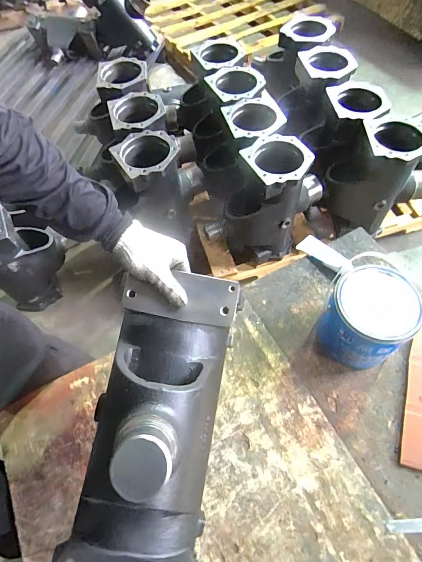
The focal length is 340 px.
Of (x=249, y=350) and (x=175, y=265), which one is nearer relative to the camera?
(x=175, y=265)

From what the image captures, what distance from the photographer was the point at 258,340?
756mm

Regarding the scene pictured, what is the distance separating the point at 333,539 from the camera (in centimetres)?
58.7

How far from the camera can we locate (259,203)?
1028mm

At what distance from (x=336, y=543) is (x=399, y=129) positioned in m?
1.036

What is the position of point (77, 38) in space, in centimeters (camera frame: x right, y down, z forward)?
(-76.9, -139.1, 195.2)

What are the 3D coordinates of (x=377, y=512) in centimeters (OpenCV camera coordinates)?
(28.8, 40.0, 60.3)

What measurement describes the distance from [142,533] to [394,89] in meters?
2.241

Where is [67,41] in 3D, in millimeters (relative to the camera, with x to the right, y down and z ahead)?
(-834, -1391, 1977)

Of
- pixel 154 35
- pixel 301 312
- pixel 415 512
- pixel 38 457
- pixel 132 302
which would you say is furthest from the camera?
pixel 154 35

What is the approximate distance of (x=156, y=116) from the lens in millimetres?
1076

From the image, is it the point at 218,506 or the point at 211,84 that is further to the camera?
the point at 211,84

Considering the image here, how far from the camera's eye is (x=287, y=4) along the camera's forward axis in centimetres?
218.3

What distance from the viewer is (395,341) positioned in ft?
1.900

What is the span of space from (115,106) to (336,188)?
0.774 meters

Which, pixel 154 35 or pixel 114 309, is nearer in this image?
pixel 114 309

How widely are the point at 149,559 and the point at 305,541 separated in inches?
12.29

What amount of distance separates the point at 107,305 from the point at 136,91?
79.5cm

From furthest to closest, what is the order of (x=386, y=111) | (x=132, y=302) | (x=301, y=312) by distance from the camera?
(x=386, y=111) → (x=301, y=312) → (x=132, y=302)

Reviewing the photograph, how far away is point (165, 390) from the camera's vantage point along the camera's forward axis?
0.367m

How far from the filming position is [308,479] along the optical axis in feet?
2.067

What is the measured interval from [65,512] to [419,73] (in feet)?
8.008

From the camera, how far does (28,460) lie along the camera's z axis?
65.4 cm
